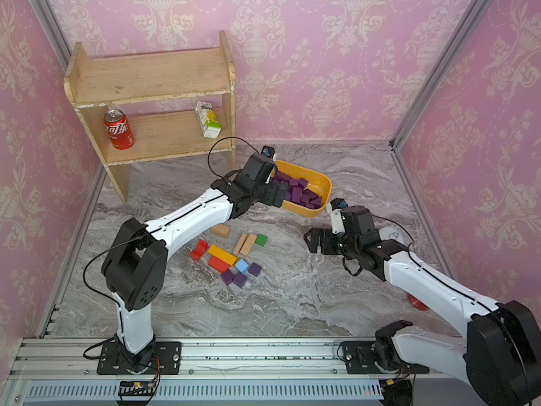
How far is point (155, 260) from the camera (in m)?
0.459
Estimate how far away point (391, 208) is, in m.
1.037
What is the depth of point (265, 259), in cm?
92.4
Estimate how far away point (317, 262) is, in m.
0.917
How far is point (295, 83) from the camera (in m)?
1.051
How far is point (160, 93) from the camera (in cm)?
74.8
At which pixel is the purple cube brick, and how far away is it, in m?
(239, 279), 0.862 m
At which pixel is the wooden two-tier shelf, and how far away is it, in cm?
(143, 107), 113.3 cm
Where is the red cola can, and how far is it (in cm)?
(116, 125), 83.9 cm
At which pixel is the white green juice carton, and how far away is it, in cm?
(210, 127), 90.5 cm
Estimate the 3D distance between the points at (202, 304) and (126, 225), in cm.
45.2
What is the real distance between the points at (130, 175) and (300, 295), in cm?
73.2
